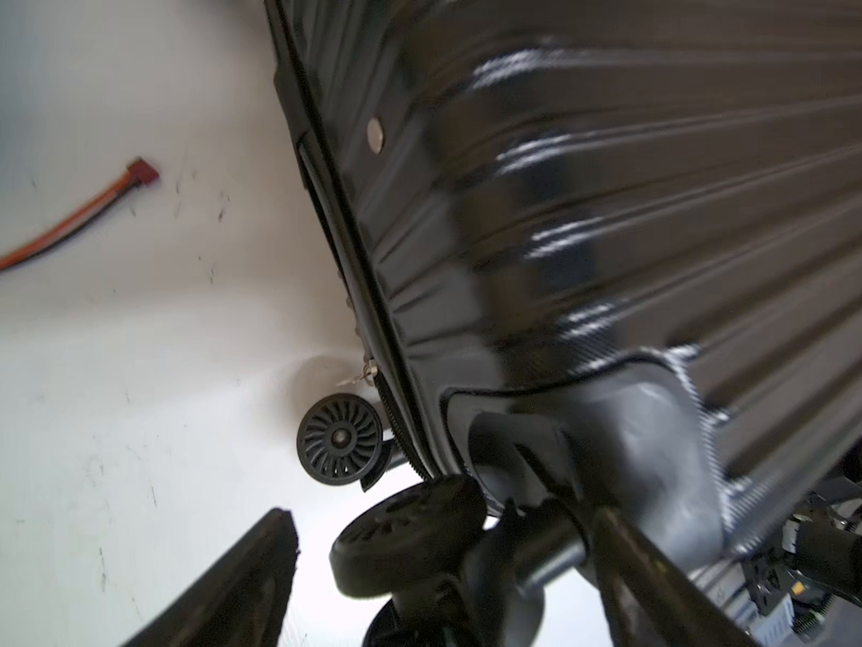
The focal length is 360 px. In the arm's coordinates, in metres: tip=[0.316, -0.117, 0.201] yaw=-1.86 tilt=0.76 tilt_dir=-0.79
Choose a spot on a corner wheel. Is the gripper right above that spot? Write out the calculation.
Corner wheel: at (411, 532)
Where the gripper would land: (436, 518)
Error right in the image ≈ -0.006 m
Error up in the image ≈ -0.003 m
Image right, in the arm's axes = (cos(yaw), sin(yaw)) = (cos(-1.86), sin(-1.86)) = (-0.285, -0.958)
Image up, in the arm's axes = (-sin(yaw), cos(yaw)) = (0.958, -0.285)
Move = error right · image right + error up · image up = -0.006 · (-0.285, -0.958) + (-0.003) · (0.958, -0.285) = (-0.001, 0.007) m
Target = tip + move = (0.316, -0.117) + (-0.001, 0.007) = (0.315, -0.110) m
Length of the move = √((-0.001)² + 0.007²) = 0.007 m
Lined up (within 0.02 m)? 0.007 < 0.02, so yes
